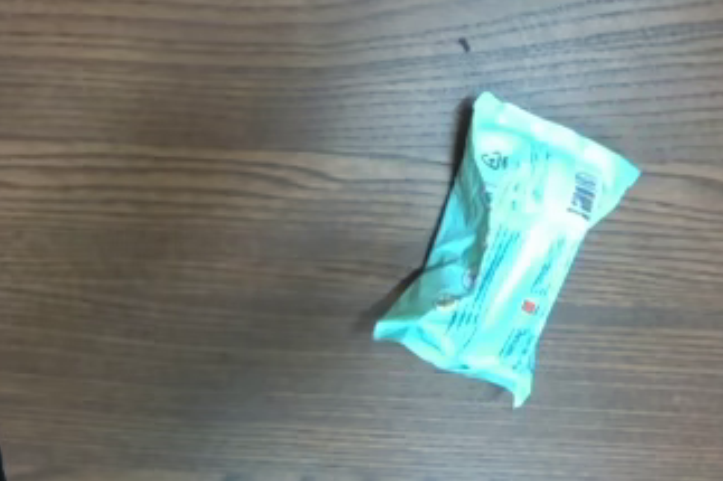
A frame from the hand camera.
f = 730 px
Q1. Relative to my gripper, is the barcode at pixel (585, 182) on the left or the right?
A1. right

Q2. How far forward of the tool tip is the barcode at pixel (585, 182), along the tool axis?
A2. 9.1 in

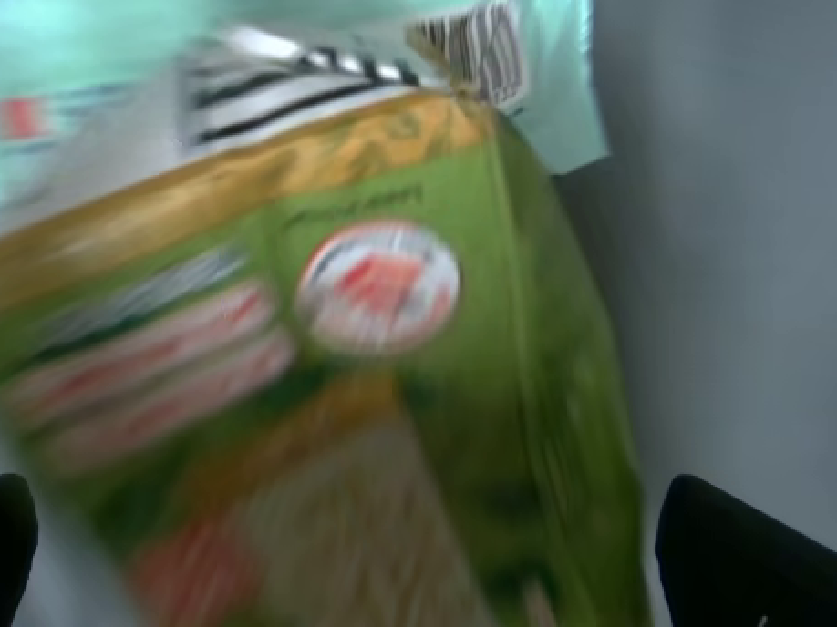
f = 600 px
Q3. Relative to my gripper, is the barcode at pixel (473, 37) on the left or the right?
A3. right

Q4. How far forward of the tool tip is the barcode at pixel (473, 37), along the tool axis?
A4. 0.6 in

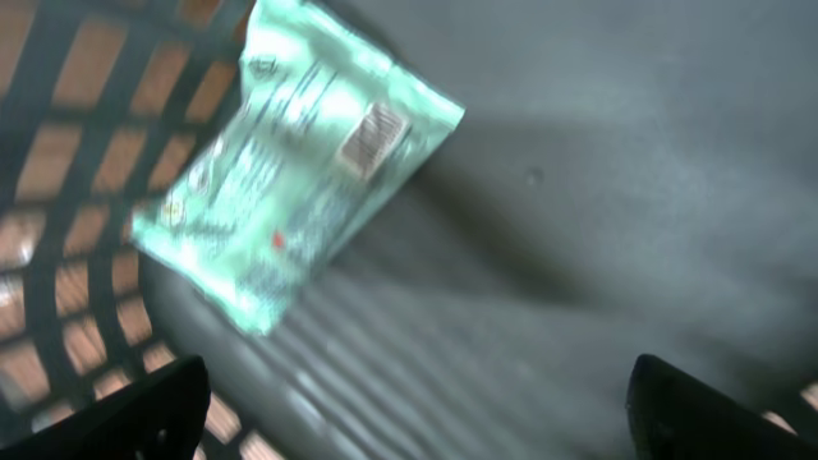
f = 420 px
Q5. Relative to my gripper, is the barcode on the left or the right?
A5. left

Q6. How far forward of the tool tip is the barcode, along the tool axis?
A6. 3.2 in

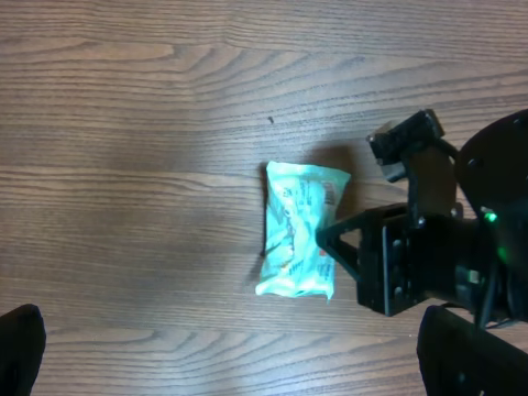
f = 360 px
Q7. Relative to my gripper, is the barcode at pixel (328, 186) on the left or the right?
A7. right

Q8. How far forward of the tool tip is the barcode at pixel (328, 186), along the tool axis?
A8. 9.3 in

